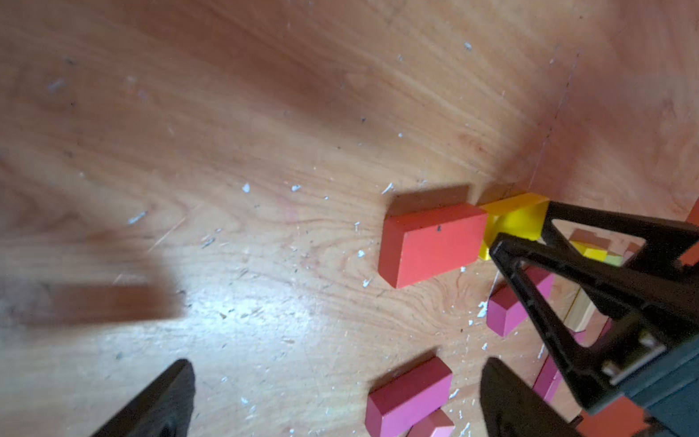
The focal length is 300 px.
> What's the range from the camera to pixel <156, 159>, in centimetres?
8.4 centimetres
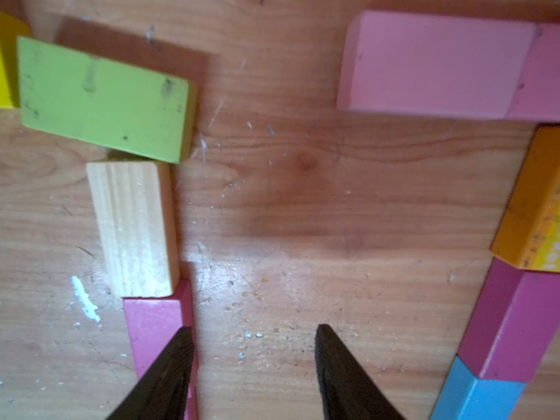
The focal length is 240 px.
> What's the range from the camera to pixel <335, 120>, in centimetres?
10.6 centimetres
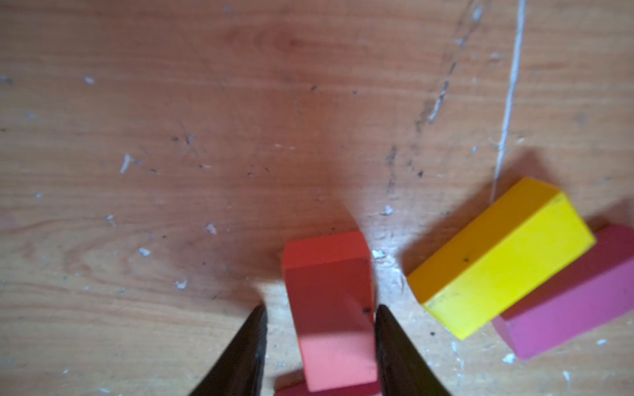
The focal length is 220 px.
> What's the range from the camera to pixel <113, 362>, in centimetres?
9.9 centimetres
